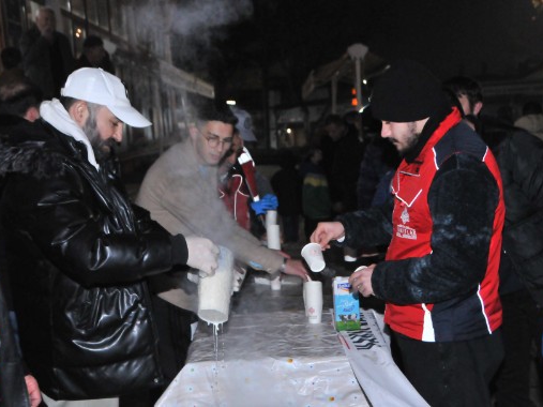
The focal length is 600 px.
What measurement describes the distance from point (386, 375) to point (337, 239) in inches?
29.1

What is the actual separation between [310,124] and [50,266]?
940 inches

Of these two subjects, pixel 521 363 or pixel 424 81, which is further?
pixel 521 363

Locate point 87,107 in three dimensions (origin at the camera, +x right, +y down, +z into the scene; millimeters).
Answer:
(-812, -423, 2645)

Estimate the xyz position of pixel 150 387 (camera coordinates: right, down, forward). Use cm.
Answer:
(-54, 82, 266)

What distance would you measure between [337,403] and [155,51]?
844 centimetres

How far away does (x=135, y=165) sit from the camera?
14.3 metres

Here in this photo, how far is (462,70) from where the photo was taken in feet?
110

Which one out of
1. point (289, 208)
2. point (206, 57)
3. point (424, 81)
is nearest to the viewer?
point (424, 81)

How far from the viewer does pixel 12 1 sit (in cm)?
936

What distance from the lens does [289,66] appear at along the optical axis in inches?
1030

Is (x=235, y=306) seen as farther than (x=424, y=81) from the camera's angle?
Yes

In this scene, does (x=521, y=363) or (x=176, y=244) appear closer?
(x=176, y=244)

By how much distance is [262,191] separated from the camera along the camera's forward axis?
6.57 m

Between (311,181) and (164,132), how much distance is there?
19.1 ft

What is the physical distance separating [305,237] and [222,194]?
575 centimetres

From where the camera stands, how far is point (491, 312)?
2.44 metres

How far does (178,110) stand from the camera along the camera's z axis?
245 inches

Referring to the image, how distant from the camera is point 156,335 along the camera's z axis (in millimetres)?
2656

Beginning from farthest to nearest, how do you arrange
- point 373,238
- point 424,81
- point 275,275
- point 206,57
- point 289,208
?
point 206,57, point 289,208, point 275,275, point 373,238, point 424,81

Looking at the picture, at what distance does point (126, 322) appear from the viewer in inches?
101

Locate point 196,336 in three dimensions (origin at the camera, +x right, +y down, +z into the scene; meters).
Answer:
(-0.36, 0.64, 2.87)

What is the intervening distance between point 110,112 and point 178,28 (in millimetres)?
5590
